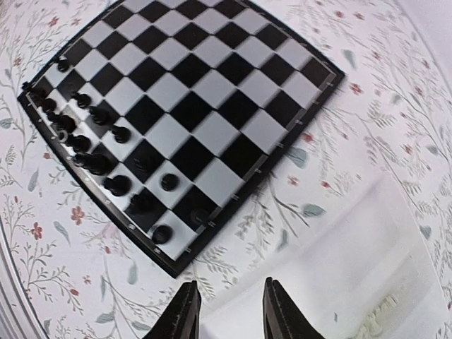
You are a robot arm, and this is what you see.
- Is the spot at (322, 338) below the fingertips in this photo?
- Yes.
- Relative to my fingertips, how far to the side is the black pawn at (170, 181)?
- Maybe 5.1 centimeters left.
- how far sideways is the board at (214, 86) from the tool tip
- Maybe 1.3 centimeters left.
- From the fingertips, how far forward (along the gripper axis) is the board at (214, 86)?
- 17.5 centimeters.
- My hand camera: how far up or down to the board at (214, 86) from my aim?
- Approximately 6.3 centimeters up.
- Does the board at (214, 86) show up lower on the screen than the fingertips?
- No.
